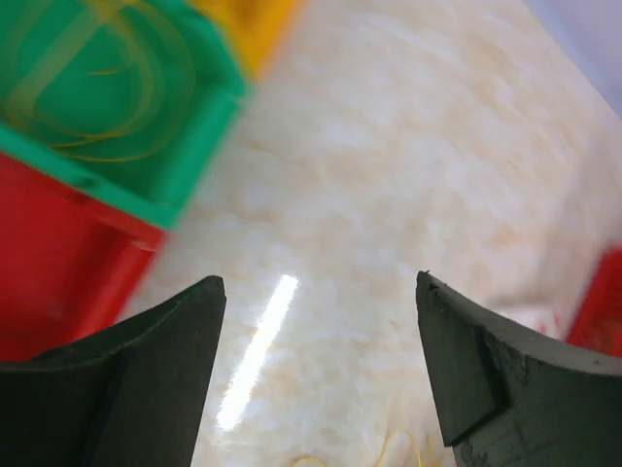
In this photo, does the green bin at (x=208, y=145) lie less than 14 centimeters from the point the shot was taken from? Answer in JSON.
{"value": false}
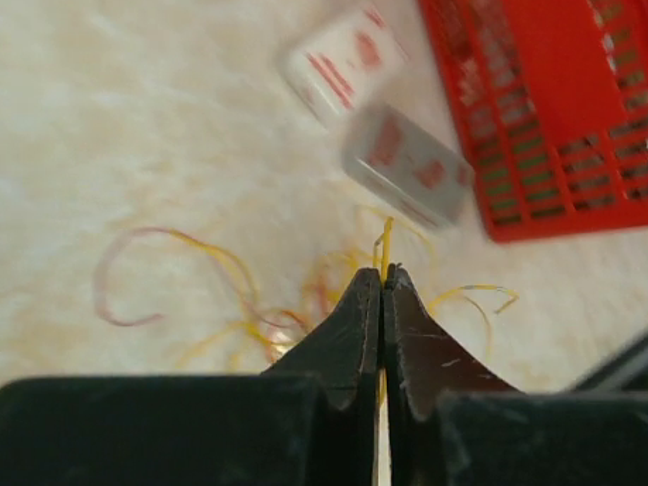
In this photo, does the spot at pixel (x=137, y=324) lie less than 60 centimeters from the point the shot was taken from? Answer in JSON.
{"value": true}
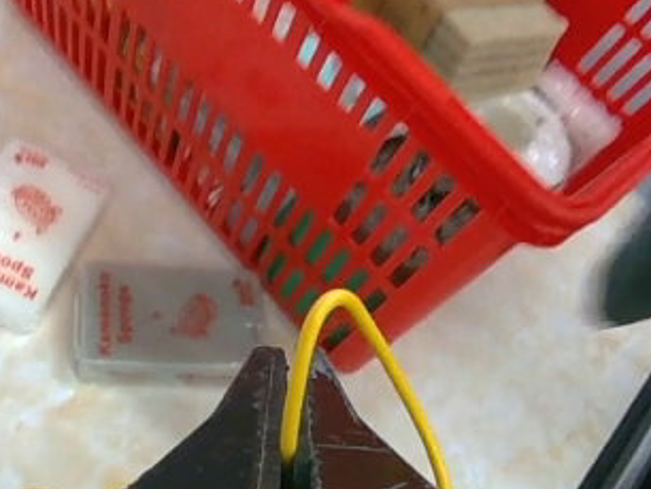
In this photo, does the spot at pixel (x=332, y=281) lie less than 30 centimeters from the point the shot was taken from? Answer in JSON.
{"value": false}
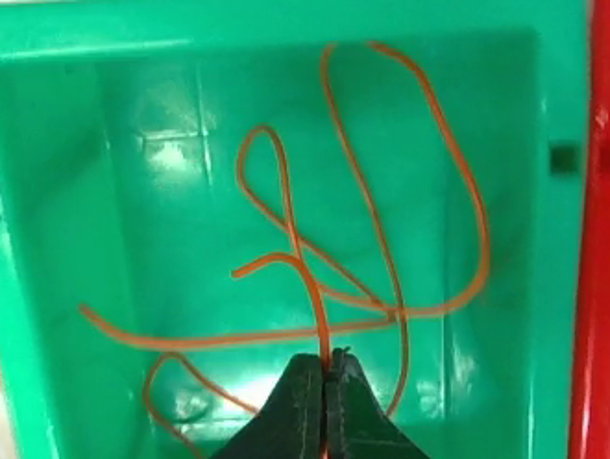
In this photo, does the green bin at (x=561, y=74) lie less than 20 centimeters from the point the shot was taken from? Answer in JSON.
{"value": true}
